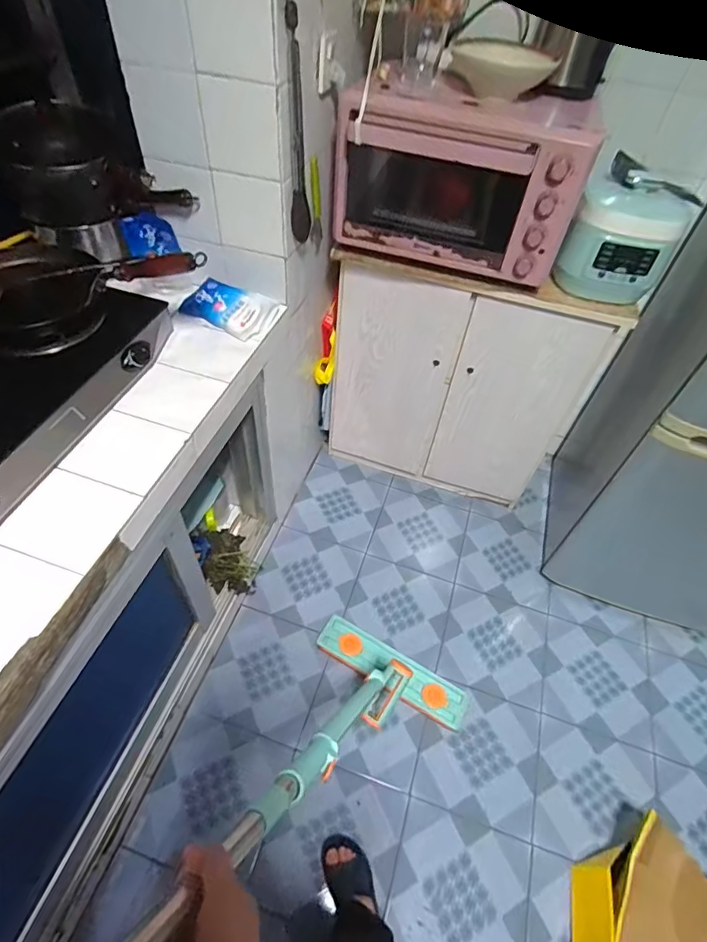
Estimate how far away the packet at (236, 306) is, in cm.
106.5
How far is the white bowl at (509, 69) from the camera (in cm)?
101.8
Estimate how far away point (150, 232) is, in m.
0.985
